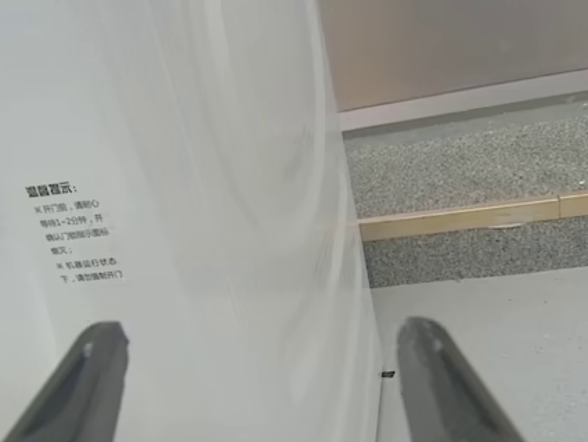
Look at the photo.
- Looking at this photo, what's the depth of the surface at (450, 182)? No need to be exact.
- 105 cm
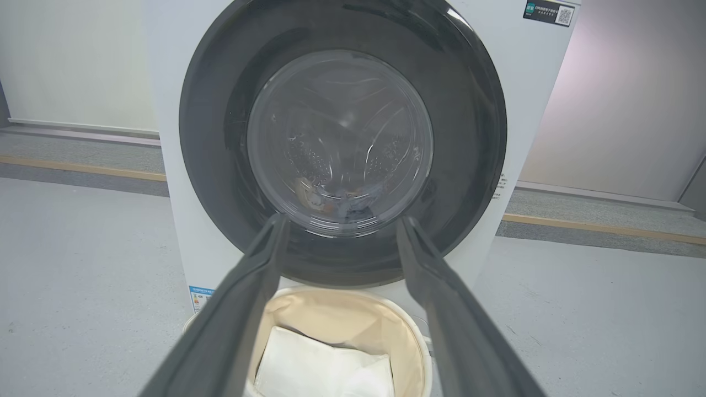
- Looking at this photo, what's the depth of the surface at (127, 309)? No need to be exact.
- 70 cm
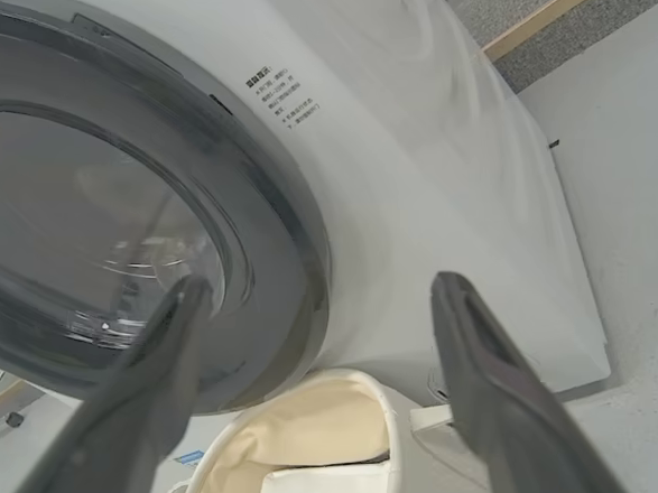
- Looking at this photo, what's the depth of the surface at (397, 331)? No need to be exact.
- 55 cm
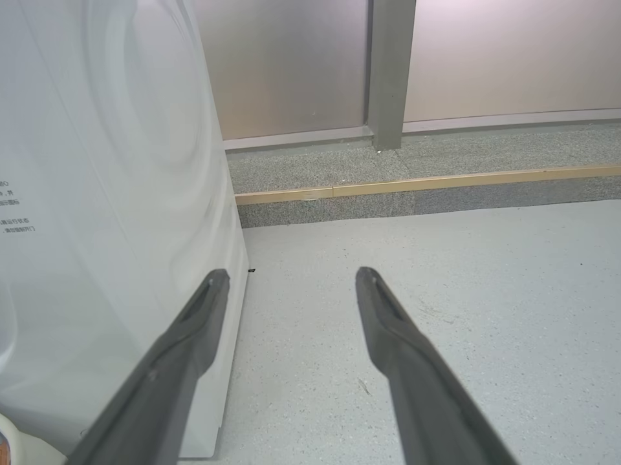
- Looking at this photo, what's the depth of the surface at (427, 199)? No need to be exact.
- 96 cm
